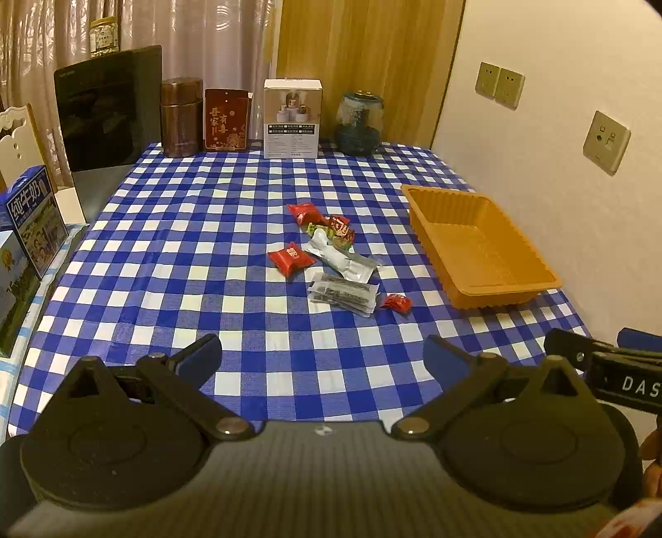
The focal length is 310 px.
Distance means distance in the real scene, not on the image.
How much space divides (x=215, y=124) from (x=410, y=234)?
0.52 metres

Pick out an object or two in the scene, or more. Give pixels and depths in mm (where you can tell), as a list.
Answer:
- glass jar (358, 124)
- blue-and-white checked cloth (207, 248): 449 mm
- empty orange plastic tray (480, 248): 529 mm
- small red sweet (397, 303): 384 mm
- white pouch (340, 255): 436 mm
- white box (293, 119): 662 mm

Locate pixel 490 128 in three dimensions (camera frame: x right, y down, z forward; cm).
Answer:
(42.0, -33.1, 63.8)

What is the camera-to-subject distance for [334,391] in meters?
0.30

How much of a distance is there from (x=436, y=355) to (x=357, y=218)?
453mm

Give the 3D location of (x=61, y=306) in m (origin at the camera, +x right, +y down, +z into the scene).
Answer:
(-0.367, 0.064, 0.316)

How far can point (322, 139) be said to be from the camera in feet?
2.78

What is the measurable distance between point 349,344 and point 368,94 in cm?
64.2

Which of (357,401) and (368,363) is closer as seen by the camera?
(357,401)

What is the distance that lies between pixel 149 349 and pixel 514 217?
28.51 inches

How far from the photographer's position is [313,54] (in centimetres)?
67.5

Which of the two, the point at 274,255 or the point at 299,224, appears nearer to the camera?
the point at 274,255

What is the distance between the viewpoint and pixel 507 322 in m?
0.40

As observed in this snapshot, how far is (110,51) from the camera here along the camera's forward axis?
636mm

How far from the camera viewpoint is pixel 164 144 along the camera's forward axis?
2.167ft

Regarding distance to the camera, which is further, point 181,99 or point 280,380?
point 181,99

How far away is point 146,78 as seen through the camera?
0.74 m

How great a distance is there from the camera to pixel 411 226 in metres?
0.56
